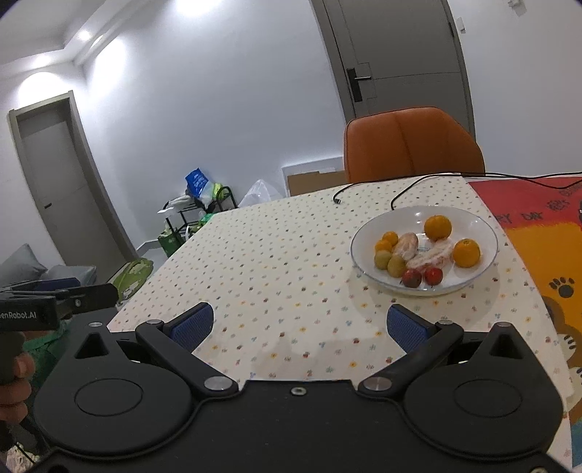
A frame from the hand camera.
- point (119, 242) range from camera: 2.54 meters
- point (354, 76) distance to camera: 1.51 meters
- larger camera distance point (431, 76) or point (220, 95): point (220, 95)
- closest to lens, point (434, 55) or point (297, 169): point (434, 55)
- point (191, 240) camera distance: 0.67 meters
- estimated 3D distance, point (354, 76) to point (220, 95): 0.97 meters
